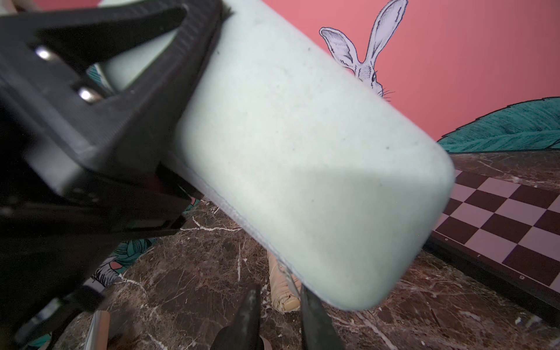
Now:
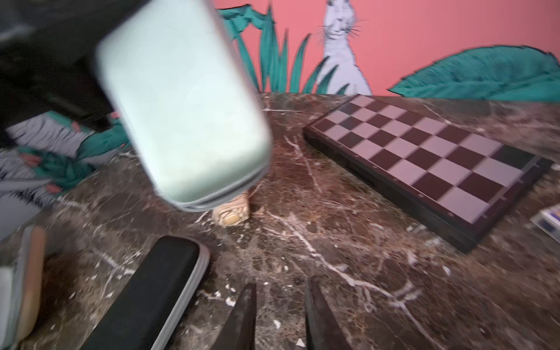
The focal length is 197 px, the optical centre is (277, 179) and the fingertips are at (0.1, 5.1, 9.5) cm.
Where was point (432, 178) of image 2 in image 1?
[527, 252]
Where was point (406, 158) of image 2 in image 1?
[482, 227]
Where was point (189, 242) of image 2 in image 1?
[252, 337]
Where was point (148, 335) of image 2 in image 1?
out of view
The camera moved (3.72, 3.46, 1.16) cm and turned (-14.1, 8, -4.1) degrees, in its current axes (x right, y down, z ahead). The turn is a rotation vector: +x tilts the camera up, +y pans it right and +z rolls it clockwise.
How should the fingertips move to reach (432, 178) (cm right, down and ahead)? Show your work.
Same point in image 1: (527, 252)
Lens distortion: small, but non-square pixels can throw off triangulation
Depth ≈ 24.0 cm
Right of the camera ≈ 19.1 cm
Down from the camera ≈ -0.2 cm
Offset = (right, down, depth) − fingertips = (19.1, -0.2, 24.0) − (0.1, 5.1, 9.5) = (19.0, -5.3, 14.5) cm
Between the fingers? no
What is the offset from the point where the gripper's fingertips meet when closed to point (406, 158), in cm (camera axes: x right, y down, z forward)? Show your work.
Same point in image 1: (482, 227)
Lens distortion: small, but non-square pixels can throw off triangulation
Depth ≈ 27.0 cm
Right of the camera = (x − centre x) × depth / focal length = (406 − 277) × 27.0 / 197 = 17.7 cm
Down from the camera = (y − centre y) × depth / focal length = (158 − 179) × 27.0 / 197 = -2.9 cm
Offset = (right, down, depth) − fingertips = (17.7, -2.9, 27.0) − (0.1, 5.1, 9.5) = (17.6, -8.0, 17.5) cm
Between the fingers? no
